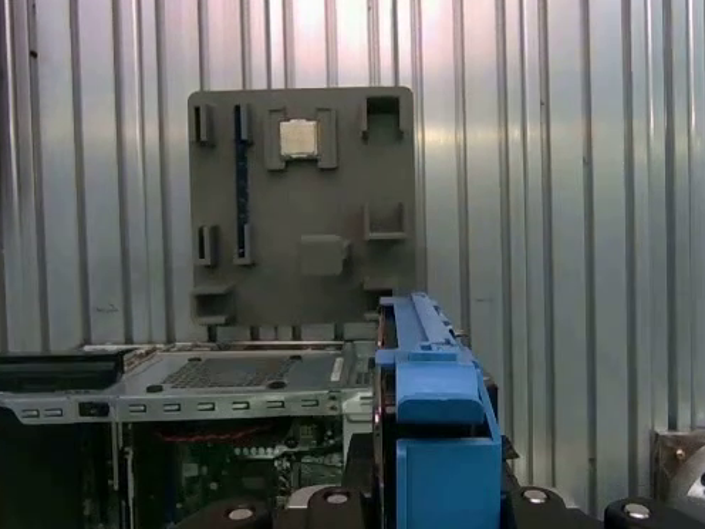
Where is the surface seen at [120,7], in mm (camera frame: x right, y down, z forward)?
(-218, -241, 532)

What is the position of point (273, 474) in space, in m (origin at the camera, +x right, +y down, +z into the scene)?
(-0.072, 0.192, 0.529)

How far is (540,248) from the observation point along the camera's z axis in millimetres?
524

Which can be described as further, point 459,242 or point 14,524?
point 459,242

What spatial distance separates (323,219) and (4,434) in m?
0.291

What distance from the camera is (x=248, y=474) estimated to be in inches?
20.89

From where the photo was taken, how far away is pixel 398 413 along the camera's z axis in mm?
115

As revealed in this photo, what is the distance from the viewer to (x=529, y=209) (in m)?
0.522

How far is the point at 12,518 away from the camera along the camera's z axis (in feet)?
1.376

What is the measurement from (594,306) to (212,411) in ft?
1.179

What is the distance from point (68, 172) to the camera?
0.542 m

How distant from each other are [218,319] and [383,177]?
0.194 m

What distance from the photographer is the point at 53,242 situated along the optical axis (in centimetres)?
54.7

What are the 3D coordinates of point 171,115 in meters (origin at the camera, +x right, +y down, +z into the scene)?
(-0.169, -0.140, 0.534)

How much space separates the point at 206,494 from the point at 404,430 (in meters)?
0.474

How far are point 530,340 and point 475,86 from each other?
0.246 meters

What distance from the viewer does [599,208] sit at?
20.40 inches

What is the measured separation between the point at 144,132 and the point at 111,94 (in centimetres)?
4.7

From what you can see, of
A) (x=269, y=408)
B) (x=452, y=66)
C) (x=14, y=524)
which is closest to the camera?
(x=269, y=408)

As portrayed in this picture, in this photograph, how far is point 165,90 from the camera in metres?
0.535

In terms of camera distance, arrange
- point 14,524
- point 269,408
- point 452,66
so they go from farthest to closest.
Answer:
point 452,66, point 14,524, point 269,408

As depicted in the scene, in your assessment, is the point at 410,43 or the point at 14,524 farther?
the point at 410,43

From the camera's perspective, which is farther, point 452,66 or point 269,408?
point 452,66
